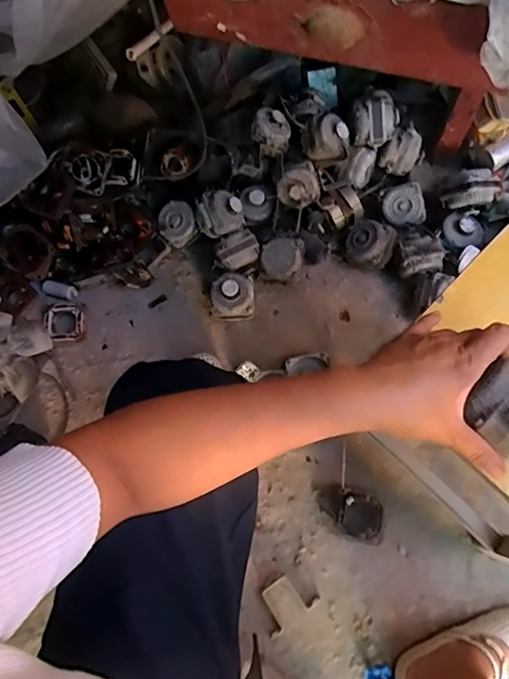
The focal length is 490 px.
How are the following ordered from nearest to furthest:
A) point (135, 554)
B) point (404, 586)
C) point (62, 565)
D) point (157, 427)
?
1. point (62, 565)
2. point (157, 427)
3. point (135, 554)
4. point (404, 586)

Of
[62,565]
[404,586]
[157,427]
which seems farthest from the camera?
[404,586]

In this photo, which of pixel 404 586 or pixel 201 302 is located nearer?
pixel 404 586

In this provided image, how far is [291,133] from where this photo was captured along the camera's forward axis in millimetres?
918

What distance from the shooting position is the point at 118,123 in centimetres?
98.2

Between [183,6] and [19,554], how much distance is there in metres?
0.46

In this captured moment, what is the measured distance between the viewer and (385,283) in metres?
0.96

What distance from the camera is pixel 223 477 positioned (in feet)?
1.26

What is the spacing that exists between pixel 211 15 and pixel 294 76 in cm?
59.1

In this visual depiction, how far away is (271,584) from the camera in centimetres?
82.7

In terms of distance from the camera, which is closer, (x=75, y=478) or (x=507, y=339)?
(x=75, y=478)

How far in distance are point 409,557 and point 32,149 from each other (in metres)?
0.83

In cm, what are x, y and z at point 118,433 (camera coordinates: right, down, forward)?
(-9.9, 6.8, 36.1)

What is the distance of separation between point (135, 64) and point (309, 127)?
0.40 m

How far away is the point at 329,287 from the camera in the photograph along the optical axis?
0.96 metres

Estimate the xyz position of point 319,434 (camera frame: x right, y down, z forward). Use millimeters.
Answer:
(50, 72, 376)

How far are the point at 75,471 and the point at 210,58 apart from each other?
0.95 metres

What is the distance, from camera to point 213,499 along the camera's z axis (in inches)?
18.69

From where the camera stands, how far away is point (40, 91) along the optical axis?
3.211 ft

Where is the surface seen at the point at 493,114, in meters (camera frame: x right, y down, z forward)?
(0.437, -0.411, 0.861)

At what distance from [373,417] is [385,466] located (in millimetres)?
539

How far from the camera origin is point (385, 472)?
2.842 ft

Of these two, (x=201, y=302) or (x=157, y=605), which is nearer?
(x=157, y=605)
